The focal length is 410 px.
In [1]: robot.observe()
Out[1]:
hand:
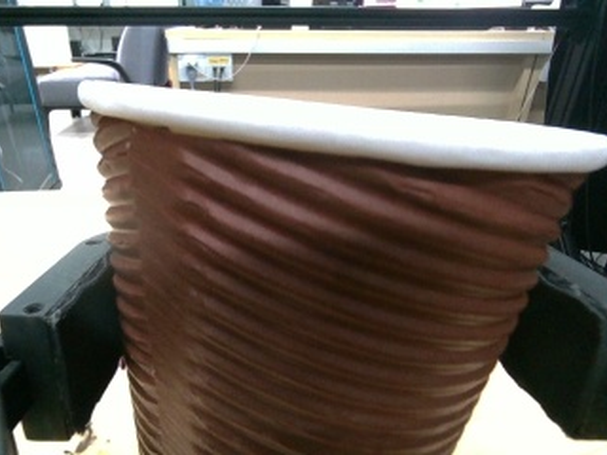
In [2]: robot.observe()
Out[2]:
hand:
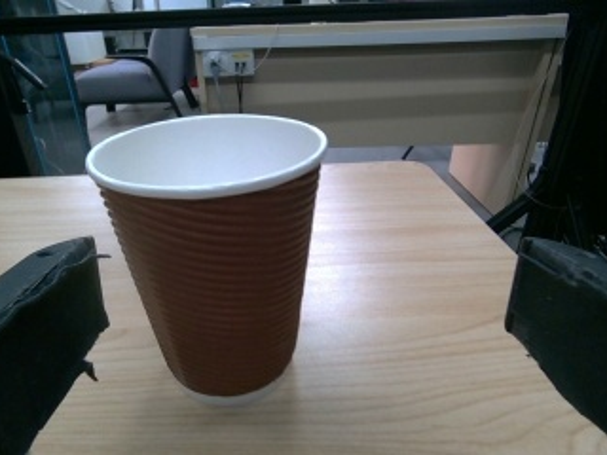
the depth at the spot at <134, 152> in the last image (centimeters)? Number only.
16.7
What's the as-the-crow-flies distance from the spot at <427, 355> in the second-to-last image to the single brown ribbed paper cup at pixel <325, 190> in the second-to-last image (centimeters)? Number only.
3.0
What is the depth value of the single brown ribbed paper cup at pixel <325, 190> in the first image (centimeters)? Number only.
5.1
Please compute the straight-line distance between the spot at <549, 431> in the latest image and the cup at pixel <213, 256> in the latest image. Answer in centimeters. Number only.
15.3
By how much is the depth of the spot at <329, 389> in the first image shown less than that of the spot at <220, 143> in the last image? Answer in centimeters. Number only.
12.9
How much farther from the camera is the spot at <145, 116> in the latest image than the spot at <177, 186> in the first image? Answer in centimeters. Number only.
323.6
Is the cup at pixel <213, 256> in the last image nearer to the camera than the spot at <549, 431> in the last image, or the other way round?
cup at pixel <213, 256> in the last image
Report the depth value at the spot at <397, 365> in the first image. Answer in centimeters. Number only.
6.1
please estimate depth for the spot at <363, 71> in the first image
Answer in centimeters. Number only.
137.8
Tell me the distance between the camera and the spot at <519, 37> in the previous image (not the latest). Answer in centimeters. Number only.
137.7
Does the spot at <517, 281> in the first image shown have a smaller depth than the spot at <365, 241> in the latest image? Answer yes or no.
yes
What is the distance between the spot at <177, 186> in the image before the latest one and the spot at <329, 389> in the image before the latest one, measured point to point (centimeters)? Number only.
3.7
